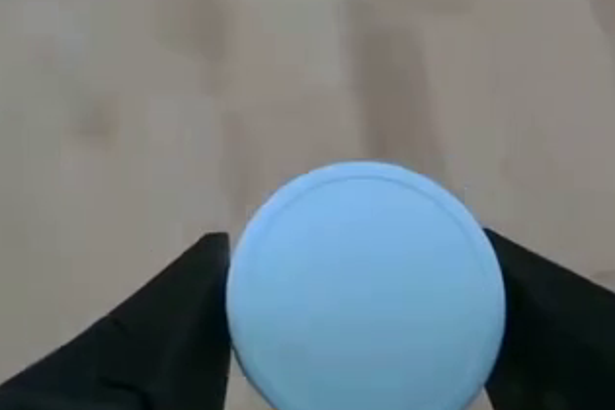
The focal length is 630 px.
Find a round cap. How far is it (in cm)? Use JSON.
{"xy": [366, 309], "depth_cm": 7.9}
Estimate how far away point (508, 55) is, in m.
0.22
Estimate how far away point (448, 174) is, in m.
0.21
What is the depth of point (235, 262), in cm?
8.2
